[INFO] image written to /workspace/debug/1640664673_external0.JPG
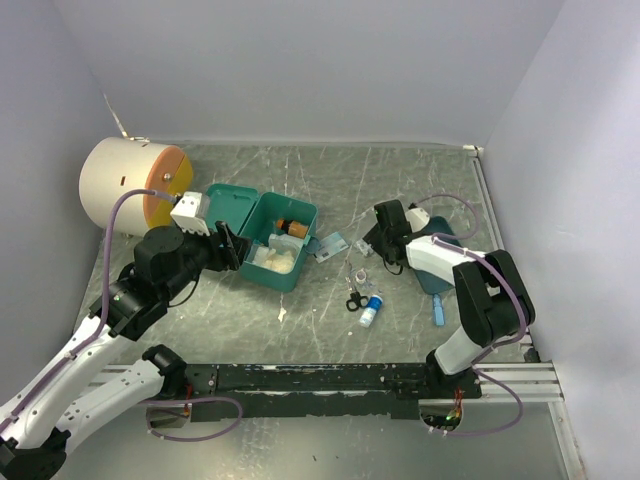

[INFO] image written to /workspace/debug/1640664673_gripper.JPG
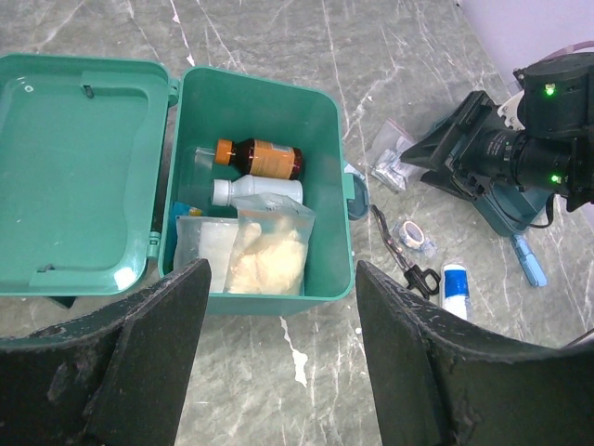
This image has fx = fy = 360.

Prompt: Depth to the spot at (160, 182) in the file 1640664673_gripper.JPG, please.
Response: Looks like 32.5 centimeters.

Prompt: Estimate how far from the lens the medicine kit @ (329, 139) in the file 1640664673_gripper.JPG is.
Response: Around 38.2 centimeters.

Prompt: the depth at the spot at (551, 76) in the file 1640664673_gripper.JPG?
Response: Its depth is about 30.9 centimeters.

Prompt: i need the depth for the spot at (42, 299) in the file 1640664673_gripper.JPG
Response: 33.5 centimeters from the camera.

